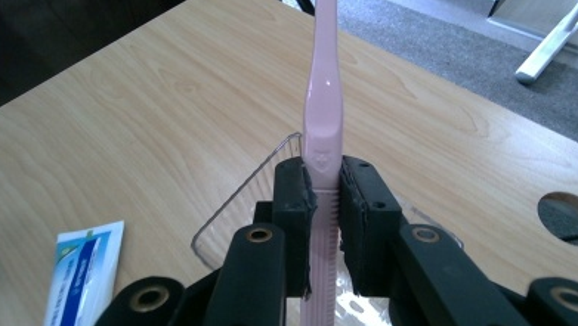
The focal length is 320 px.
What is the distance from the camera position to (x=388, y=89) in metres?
0.363

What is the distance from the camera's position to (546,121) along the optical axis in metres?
1.038

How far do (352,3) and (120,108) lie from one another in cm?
139.5

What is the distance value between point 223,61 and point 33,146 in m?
0.238

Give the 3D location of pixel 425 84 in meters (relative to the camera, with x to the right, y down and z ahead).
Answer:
(0.154, -0.089, 0.362)

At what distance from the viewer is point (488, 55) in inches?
48.34

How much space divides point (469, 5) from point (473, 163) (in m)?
1.444

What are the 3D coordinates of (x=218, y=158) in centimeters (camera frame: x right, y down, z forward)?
(-7.2, -0.4, 33.0)

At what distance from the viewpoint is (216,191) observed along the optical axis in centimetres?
30.9

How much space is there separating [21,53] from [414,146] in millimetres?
709

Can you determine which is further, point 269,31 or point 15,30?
point 15,30

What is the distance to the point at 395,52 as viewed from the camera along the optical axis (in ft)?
4.213

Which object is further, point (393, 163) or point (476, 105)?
point (476, 105)

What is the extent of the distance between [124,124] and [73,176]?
76mm

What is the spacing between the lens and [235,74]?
0.397 m

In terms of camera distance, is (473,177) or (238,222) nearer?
(238,222)

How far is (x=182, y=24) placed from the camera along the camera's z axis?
46.3 cm

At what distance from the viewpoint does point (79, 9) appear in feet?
2.045

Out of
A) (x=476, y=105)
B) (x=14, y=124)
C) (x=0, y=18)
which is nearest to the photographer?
(x=476, y=105)

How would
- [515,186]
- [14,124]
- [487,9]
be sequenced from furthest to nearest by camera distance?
[487,9]
[14,124]
[515,186]

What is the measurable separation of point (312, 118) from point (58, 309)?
10.18 inches

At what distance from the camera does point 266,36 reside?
0.432 m

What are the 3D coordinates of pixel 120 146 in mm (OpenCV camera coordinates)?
(-183, -18, 350)
